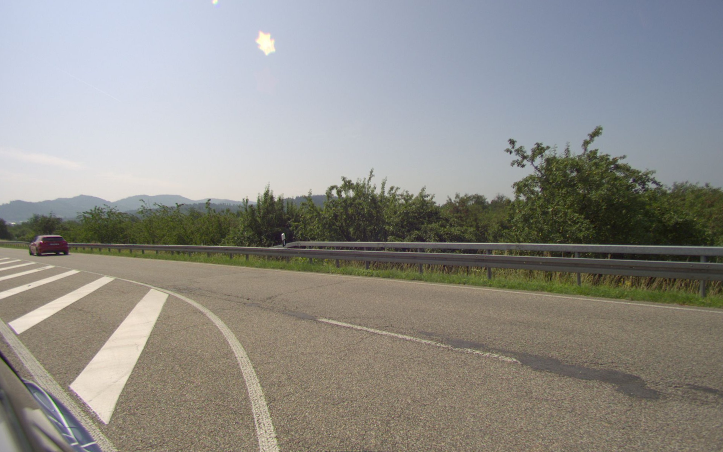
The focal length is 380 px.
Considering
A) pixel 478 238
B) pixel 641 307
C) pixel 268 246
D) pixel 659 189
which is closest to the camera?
pixel 641 307

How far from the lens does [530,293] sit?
8.07 metres

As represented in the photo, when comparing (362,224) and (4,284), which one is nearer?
(4,284)

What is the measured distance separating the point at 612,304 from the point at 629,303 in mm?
373

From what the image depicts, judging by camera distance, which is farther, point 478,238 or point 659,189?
point 478,238

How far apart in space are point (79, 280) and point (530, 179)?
17.1 m

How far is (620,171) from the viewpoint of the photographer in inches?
423

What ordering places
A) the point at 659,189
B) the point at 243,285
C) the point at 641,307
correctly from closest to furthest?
1. the point at 641,307
2. the point at 243,285
3. the point at 659,189

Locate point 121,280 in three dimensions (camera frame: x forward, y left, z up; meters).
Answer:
(13.15, 8.23, -1.90)

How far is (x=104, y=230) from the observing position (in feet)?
163

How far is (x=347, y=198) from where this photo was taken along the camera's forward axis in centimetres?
1862

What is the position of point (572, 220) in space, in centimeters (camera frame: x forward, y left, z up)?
(1120, -647, 12)

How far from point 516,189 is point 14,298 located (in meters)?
14.7

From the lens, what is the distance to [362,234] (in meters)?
19.7

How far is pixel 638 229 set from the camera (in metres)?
11.6

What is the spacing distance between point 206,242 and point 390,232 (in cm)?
2004

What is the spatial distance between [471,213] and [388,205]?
14848 millimetres

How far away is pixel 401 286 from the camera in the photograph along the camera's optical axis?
9.37m

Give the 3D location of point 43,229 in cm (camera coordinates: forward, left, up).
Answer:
(7291, 6072, -81)

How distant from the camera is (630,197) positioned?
34.2ft

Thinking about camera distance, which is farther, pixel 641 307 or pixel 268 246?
pixel 268 246

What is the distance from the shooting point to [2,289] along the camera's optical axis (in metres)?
11.8

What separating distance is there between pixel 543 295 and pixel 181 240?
2951 centimetres
